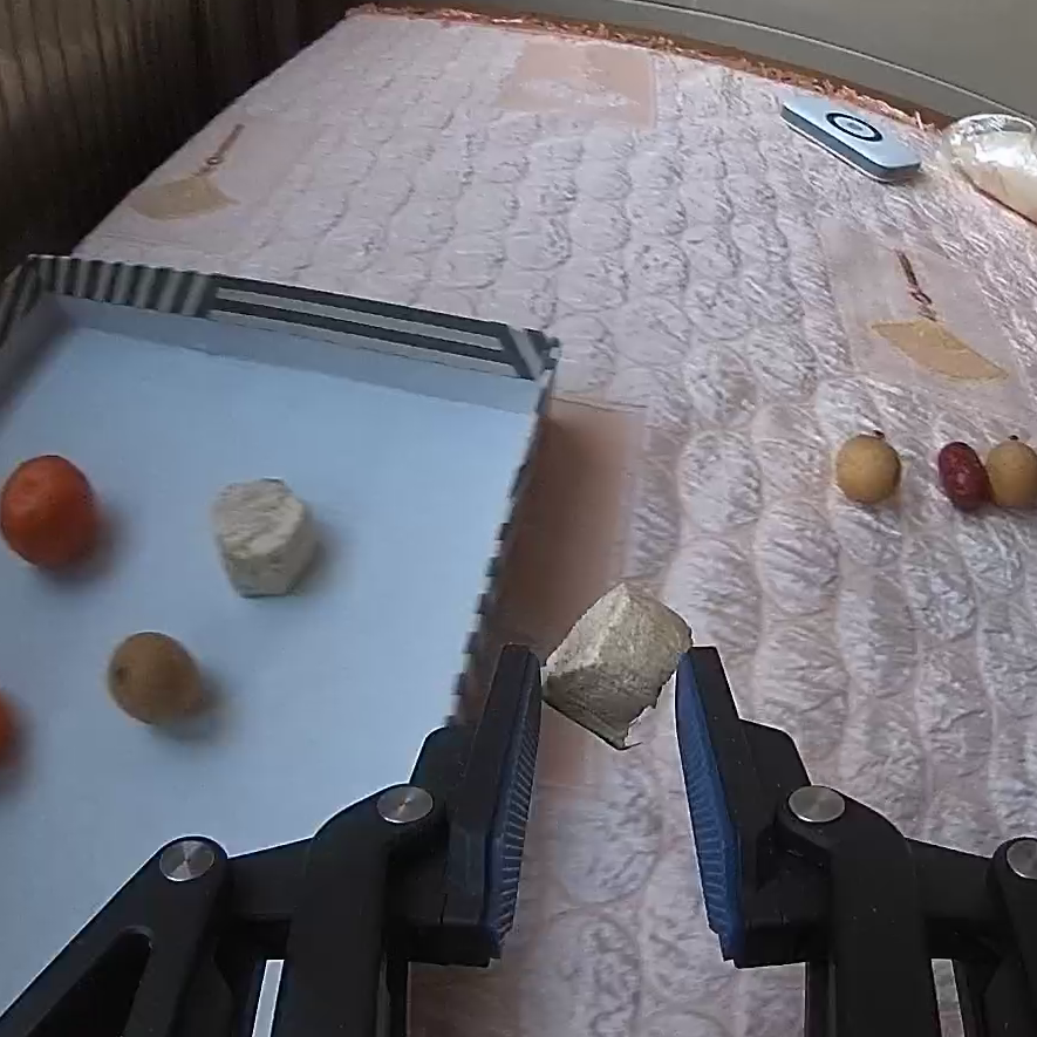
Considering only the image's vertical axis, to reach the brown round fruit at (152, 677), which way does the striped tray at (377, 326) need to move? Down
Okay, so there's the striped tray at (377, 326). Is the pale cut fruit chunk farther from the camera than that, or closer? Closer
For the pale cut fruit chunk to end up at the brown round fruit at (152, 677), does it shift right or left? Left
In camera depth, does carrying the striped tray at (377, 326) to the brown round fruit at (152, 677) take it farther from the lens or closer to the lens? Closer
